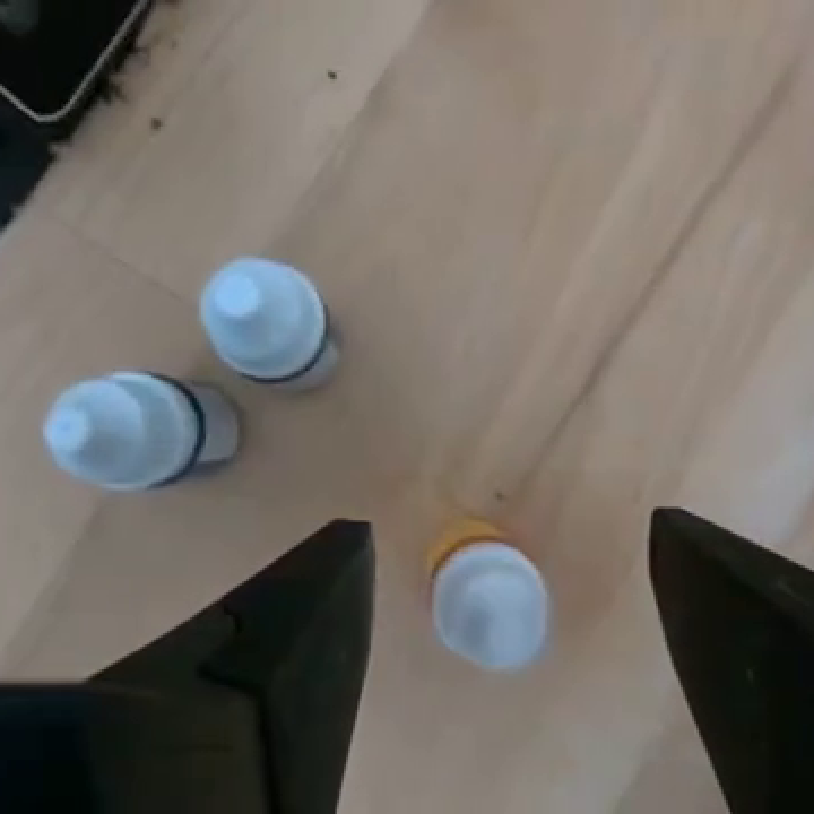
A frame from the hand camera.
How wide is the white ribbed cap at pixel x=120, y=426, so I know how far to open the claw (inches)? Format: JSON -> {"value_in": 0.6}
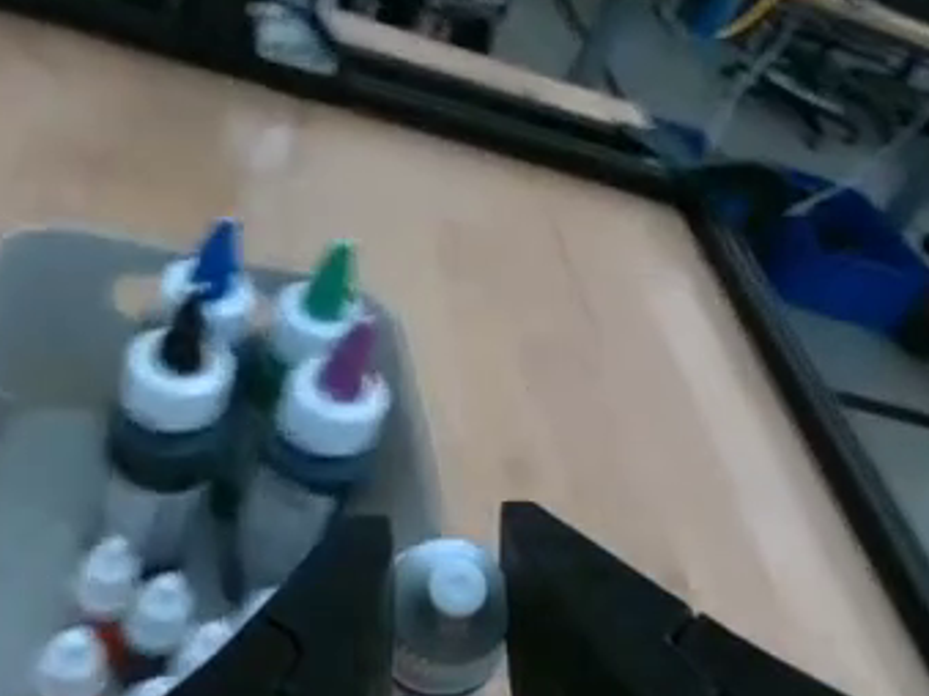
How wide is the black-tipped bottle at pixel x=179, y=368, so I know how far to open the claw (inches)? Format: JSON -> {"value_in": 1.3}
